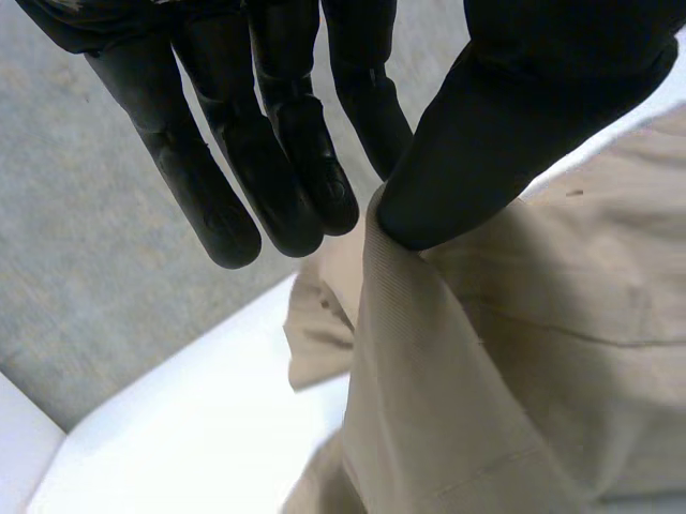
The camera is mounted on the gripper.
Distance of the spot at (459, 28) from the lens?
(A) 273.6 centimetres (B) 533.7 centimetres (C) 140.3 centimetres (D) 71.9 centimetres
Answer: D
Distance of the spot at (6, 259) from the lens?
(A) 58.1 centimetres (B) 28.9 centimetres
Answer: A
Distance of the spot at (173, 481) from the lens?
(A) 36.2 centimetres (B) 20.1 centimetres
Answer: A
Distance of the spot at (133, 191) from the lens?
(A) 95.3 centimetres (B) 61.3 centimetres (C) 148.4 centimetres
Answer: B
Distance of the spot at (412, 32) from the lens?
(A) 69.5 centimetres (B) 49.4 centimetres (C) 97.6 centimetres (D) 137.1 centimetres
Answer: A
